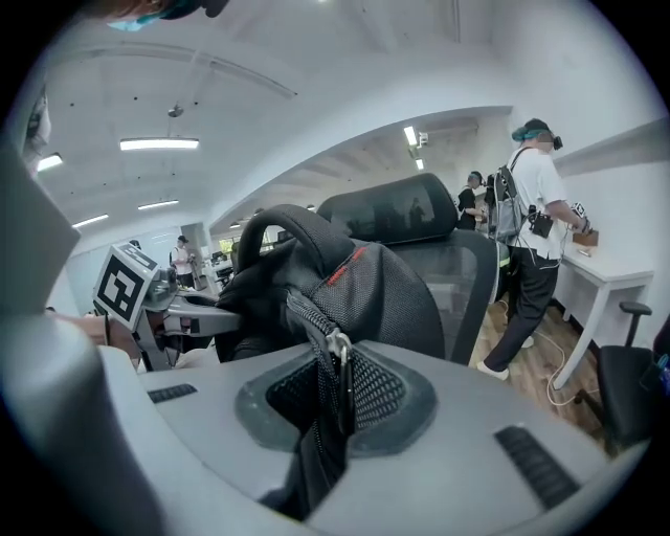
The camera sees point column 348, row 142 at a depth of 1.81 m.
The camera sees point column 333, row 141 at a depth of 1.84 m.
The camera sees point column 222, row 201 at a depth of 3.89 m.
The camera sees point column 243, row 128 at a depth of 2.48 m.
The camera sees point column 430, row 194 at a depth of 0.30 m.
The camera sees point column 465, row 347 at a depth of 0.31 m.
